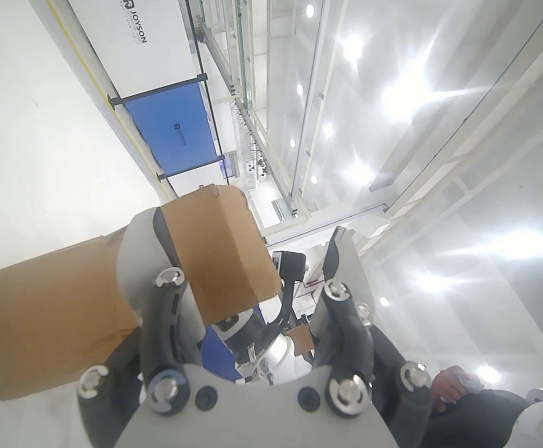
- camera depth of the spot at pixel x=438, y=328: 5.24 metres
- the spot at pixel x=4, y=336 → the spot at pixel x=323, y=150 length: 6.23 metres
- distance from camera to the spot at pixel x=4, y=336: 0.11 metres
- the spot at pixel x=301, y=177 farther than the spot at pixel x=279, y=56 by: 1.13 metres
